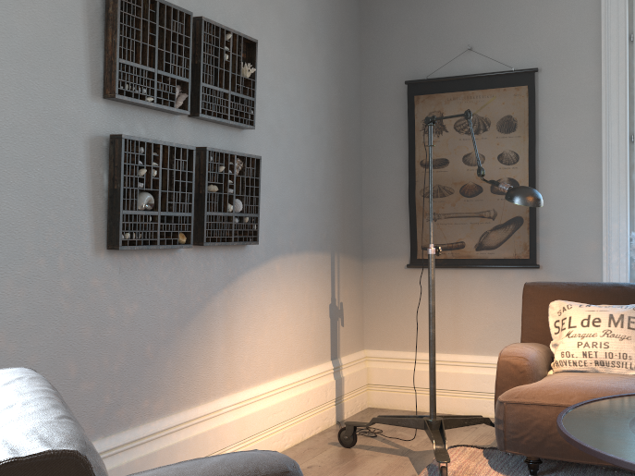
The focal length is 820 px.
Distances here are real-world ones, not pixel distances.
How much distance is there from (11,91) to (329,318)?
2.55 meters

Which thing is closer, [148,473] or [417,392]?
[148,473]

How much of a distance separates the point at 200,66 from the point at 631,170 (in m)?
2.52

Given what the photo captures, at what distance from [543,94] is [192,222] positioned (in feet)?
7.77

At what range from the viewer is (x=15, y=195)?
2559 mm

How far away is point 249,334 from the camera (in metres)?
3.86

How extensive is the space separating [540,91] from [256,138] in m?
1.77

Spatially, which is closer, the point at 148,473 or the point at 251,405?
the point at 148,473

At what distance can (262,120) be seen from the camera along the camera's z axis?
4.01m

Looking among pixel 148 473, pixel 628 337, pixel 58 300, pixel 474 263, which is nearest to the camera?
pixel 148 473

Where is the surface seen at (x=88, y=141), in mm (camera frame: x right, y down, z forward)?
(-803, -336, 2869)

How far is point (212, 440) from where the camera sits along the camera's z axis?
3485 millimetres

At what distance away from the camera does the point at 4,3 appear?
2.53 m

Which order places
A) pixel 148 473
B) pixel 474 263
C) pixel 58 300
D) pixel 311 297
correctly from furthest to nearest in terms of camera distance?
pixel 474 263 > pixel 311 297 > pixel 58 300 > pixel 148 473

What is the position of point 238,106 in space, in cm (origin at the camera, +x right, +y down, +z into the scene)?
(-35, -59, 369)

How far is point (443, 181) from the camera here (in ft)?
16.1

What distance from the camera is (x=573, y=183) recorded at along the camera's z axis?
4.62m

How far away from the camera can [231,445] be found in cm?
364

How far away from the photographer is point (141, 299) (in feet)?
10.3

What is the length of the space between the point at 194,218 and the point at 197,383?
70 centimetres

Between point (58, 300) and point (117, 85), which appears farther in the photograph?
point (117, 85)

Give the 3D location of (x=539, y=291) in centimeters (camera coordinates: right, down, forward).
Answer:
(111, 27, 412)

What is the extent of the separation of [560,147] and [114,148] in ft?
8.93
